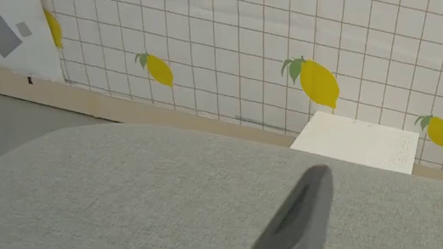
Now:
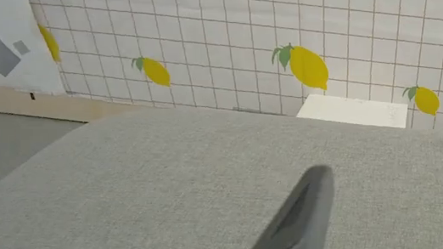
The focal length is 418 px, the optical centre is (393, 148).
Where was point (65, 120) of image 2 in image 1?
[61, 108]
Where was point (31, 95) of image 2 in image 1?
[29, 79]
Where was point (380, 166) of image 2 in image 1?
[382, 228]
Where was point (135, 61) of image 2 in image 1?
[139, 57]
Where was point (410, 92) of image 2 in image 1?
[423, 121]
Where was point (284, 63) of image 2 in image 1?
[294, 76]
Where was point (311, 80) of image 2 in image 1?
[320, 97]
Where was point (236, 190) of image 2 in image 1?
[201, 246]
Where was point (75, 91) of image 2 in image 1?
[74, 80]
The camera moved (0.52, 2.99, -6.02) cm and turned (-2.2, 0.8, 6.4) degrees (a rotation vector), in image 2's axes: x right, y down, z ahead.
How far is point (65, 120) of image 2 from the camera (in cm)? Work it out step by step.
Match in image 1: (61, 108)
Lens distortion: too large to triangulate
Depth ≈ 104.2 cm
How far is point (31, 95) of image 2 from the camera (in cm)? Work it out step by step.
Match in image 1: (29, 79)
Lens distortion: too large to triangulate
Depth ≈ 101.2 cm
